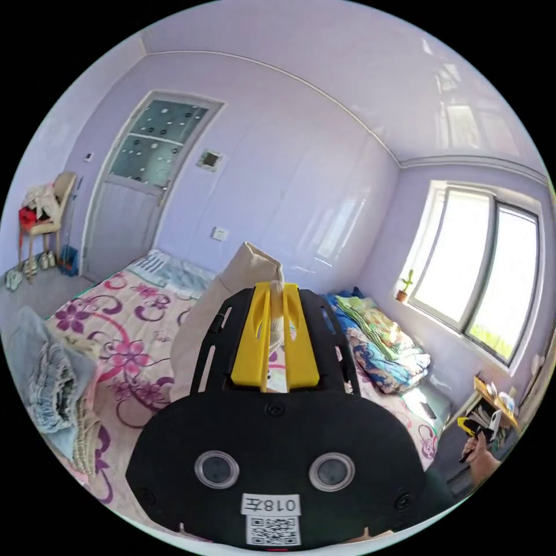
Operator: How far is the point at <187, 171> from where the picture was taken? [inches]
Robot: about 39.9 inches
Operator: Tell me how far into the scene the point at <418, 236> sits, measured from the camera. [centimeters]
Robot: about 131.1 centimeters
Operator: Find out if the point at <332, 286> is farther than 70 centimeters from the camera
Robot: yes
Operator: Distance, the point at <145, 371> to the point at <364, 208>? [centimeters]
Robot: about 210.8 centimeters
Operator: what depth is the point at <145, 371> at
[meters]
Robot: about 0.322 meters
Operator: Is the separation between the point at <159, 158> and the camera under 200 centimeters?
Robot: yes
